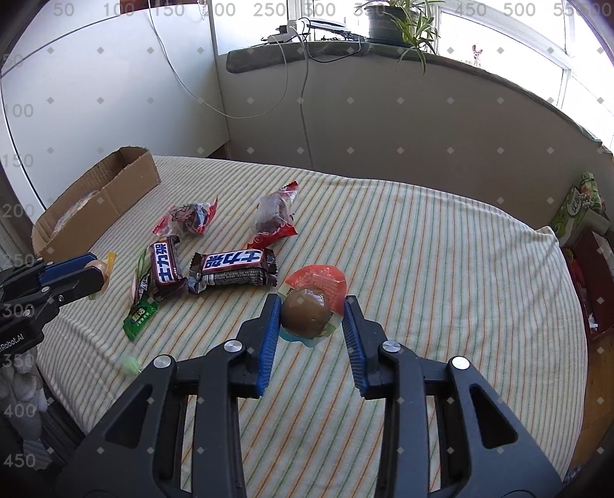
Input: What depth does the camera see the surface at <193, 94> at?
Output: It's 0.525 metres away.
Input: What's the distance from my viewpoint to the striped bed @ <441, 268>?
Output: It's about 0.200 metres away.
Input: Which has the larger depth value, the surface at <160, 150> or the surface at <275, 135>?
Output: The farther one is the surface at <275, 135>.
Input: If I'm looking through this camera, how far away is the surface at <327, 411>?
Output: About 0.127 metres from the camera.
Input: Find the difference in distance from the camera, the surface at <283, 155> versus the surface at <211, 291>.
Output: 0.509 metres.
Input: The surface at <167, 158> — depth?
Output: Around 0.406 metres.
